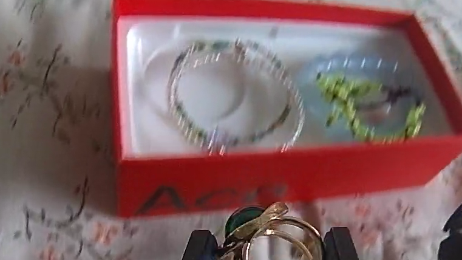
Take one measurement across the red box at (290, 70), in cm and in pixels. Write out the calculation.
Actual span ≈ 10.6 cm
Edges: (287, 1), (298, 200)
Span in the image = √((298 − 287)² + (200 − 1)²) = 199 px
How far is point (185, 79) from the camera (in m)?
0.214
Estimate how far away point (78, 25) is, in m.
0.251
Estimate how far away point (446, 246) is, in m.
0.166
